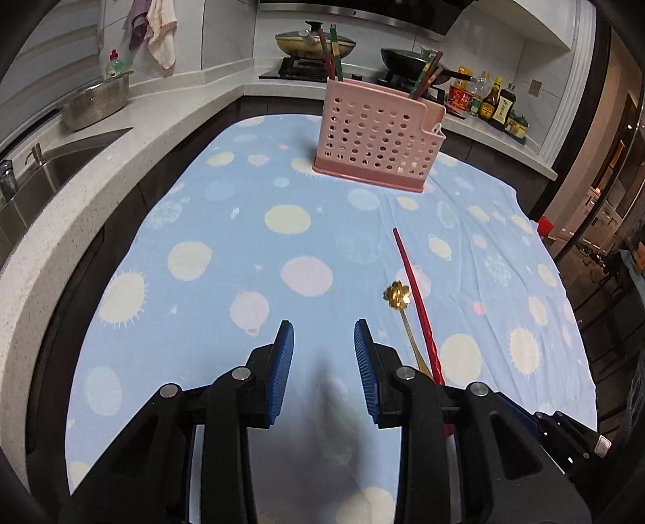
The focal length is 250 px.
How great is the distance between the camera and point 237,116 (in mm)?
627

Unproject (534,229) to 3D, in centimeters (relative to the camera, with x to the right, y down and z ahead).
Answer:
(47.0, -7.2, 39.8)

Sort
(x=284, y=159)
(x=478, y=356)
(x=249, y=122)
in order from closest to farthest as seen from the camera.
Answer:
(x=478, y=356)
(x=284, y=159)
(x=249, y=122)

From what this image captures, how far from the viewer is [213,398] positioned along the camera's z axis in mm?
64

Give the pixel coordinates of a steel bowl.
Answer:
(97,103)

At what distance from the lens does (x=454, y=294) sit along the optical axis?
24.8 centimetres

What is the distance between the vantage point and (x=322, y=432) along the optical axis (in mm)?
148

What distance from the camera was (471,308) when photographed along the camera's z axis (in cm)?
23.7

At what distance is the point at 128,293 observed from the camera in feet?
0.623

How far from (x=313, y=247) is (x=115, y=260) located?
25.9 cm

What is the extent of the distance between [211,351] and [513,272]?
39.4cm

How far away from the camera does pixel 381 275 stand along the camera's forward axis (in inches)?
9.83

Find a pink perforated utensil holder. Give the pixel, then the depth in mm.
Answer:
(377, 141), 316 mm

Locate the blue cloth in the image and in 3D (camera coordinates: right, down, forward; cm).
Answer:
(242, 226), at (-9.0, -3.9, 26.6)

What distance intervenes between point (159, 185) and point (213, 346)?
320mm

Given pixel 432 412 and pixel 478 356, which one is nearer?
pixel 432 412

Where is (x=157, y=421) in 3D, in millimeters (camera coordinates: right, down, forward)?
(-52, 50, 53)

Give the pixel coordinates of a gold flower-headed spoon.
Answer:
[403, 315]

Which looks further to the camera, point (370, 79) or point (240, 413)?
point (370, 79)

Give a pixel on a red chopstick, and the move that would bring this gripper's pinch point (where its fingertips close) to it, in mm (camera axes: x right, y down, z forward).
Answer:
[415, 298], offset (94, 3, 106)

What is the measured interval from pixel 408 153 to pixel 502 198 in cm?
30.8

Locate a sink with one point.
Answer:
(53, 169)

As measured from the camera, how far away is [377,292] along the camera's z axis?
0.774ft
